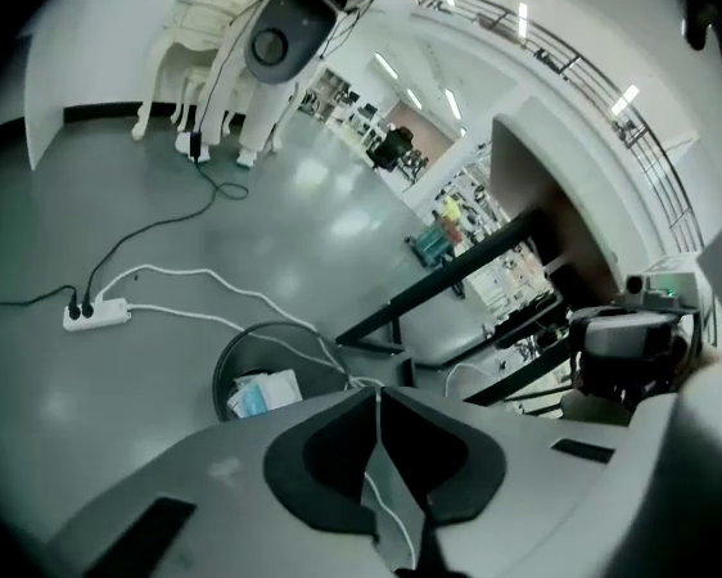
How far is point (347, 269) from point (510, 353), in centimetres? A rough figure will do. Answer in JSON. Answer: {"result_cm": 235}
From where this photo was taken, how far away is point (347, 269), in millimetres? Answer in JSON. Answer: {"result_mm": 1021}
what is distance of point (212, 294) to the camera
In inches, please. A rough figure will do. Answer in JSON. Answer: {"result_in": 21}
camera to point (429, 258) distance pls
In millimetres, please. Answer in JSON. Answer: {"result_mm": 1695}
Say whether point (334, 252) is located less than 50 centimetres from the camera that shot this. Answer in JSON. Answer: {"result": false}
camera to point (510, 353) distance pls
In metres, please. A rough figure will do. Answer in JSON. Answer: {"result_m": 1.98}
